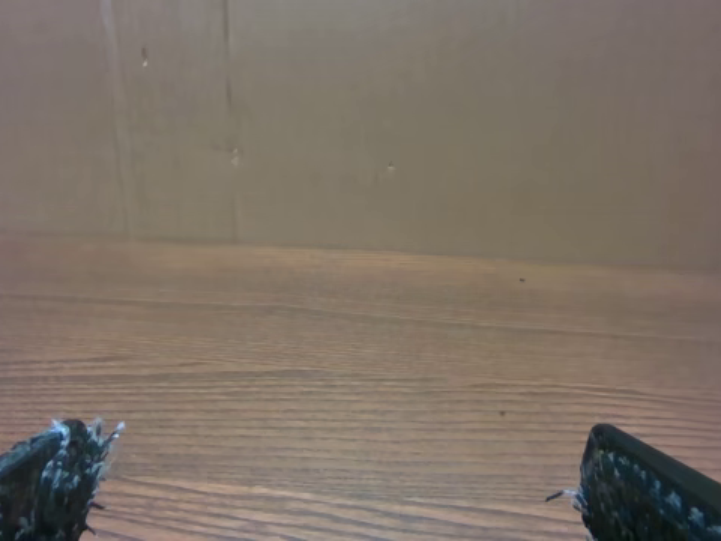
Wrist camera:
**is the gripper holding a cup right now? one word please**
no

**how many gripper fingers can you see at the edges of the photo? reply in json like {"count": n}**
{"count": 2}

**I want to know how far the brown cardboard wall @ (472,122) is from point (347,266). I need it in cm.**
about 22.4 centimeters

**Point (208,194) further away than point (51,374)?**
yes

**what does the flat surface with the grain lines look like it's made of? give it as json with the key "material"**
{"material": "wood"}

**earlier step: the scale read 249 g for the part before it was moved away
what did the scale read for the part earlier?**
it read 249 g

